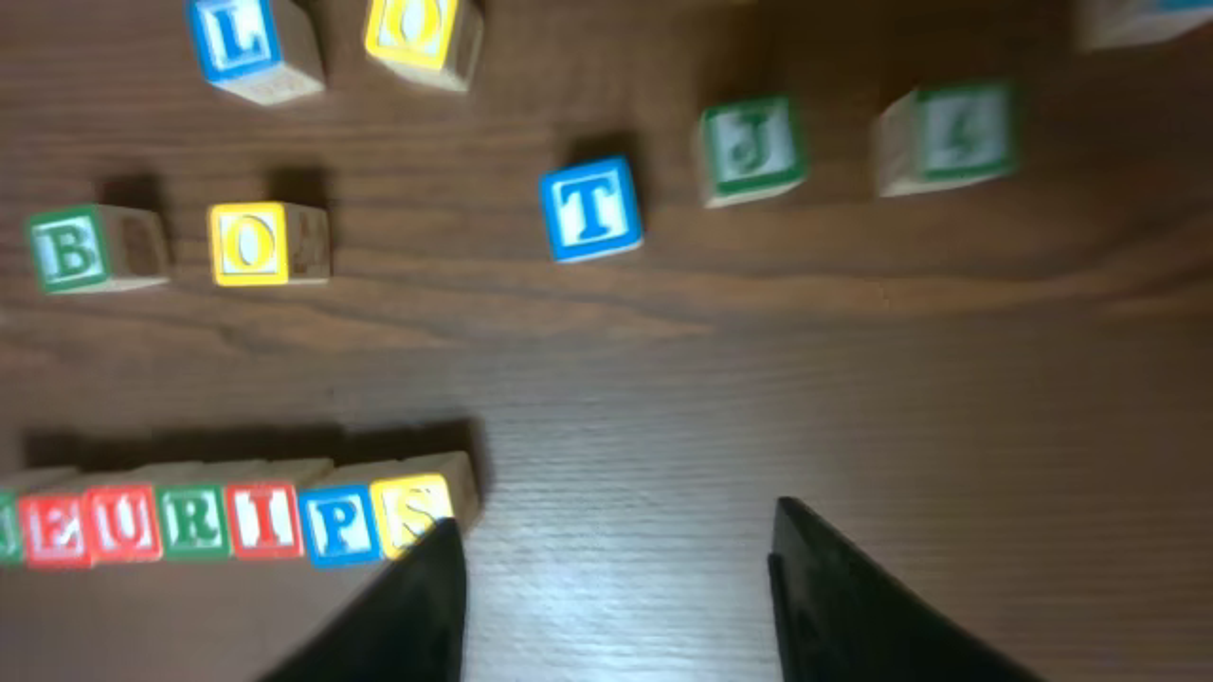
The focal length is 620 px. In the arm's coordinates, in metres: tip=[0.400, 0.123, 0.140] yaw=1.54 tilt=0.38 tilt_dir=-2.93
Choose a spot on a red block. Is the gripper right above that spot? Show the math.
Red block: pixel (120, 504)
Where the gripper would land: (640, 403)
Error right in the image: about -0.205 m
Error up in the image: about -0.041 m
Image right, in the arm's axes = (cos(yaw), sin(yaw)) = (cos(1.54), sin(1.54)) = (0.031, 1.000)
Image up, in the arm's axes = (-sin(yaw), cos(yaw)) = (-1.000, 0.031)
Move = error right * image right + error up * image up = -0.205 * (0.031, 1.000) + (-0.041) * (-1.000, 0.031) = (0.035, -0.206) m
Goal = tip + move = (0.400, 0.123) + (0.035, -0.206) = (0.435, -0.083) m
Length of the move = sqrt(0.035^2 + (-0.206)^2) = 0.209 m
Lined up (within 0.02 m)? 0.209 >= 0.02, so no
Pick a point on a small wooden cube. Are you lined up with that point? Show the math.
Small wooden cube: pixel (271, 249)
Where the gripper would land: (640, 403)
Error right in the image: about -0.134 m
Error up in the image: about 0.059 m
Image right, in the arm's axes = (cos(yaw), sin(yaw)) = (cos(1.54), sin(1.54)) = (0.031, 1.000)
Image up, in the arm's axes = (-sin(yaw), cos(yaw)) = (-1.000, 0.031)
Move = error right * image right + error up * image up = -0.134 * (0.031, 1.000) + 0.059 * (-1.000, 0.031) = (-0.063, -0.132) m
Goal = tip + move = (0.400, 0.123) + (-0.063, -0.132) = (0.337, -0.009) m
Length of the move = sqrt((-0.063)^2 + (-0.132)^2) = 0.146 m
Lined up (within 0.02 m)? 0.146 >= 0.02, so no
